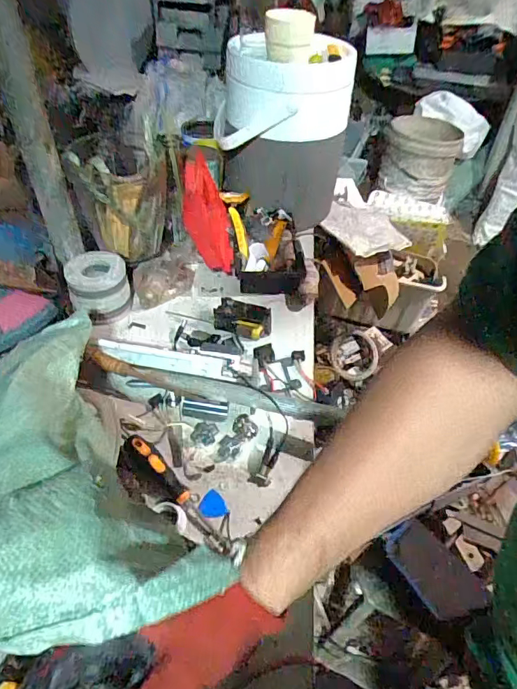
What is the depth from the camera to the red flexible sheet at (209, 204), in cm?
84.8
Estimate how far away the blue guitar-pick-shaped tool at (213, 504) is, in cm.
55.8
